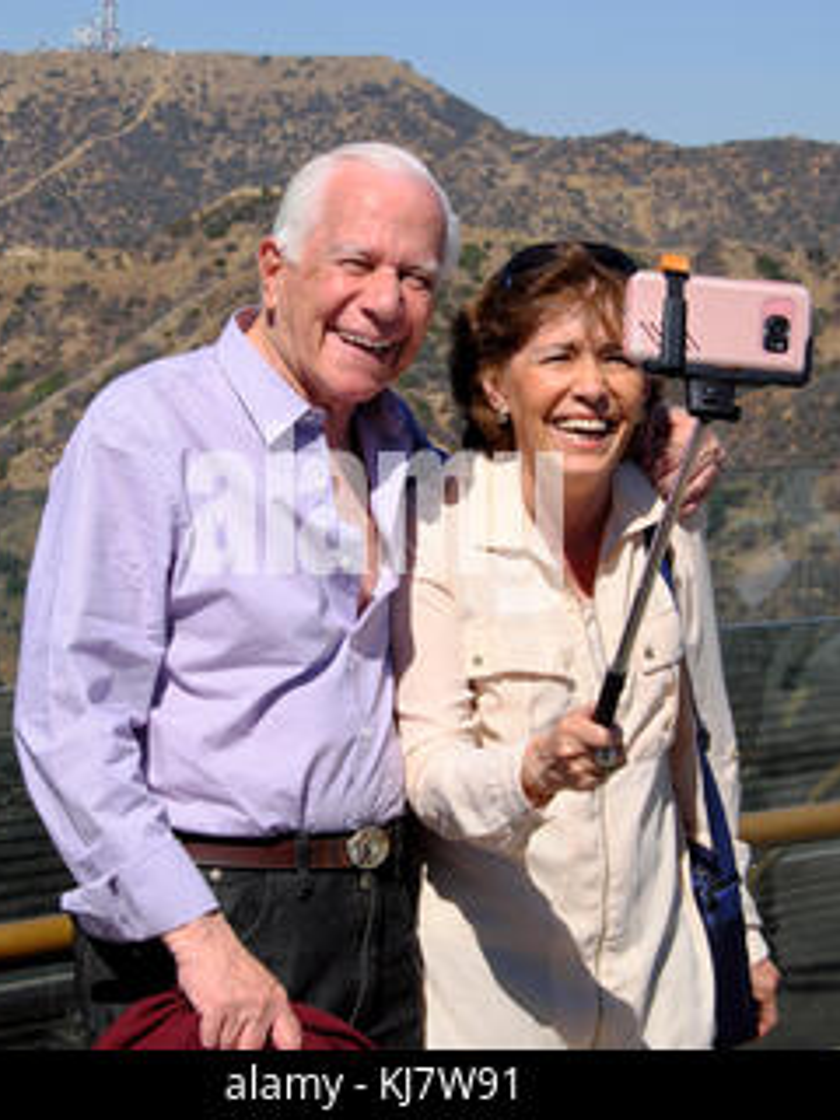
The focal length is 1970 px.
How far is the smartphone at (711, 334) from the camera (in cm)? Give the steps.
Edges: (622, 319), (814, 336)
Real size parallel to the image plane: about 19.7 cm
Size in pixels = sqrt((814 - 622)^2 + (336 - 319)^2) = 193 px
Distance = focal length * real size / size in pixels = 1970 * 19.7 / 193 = 201.1 cm
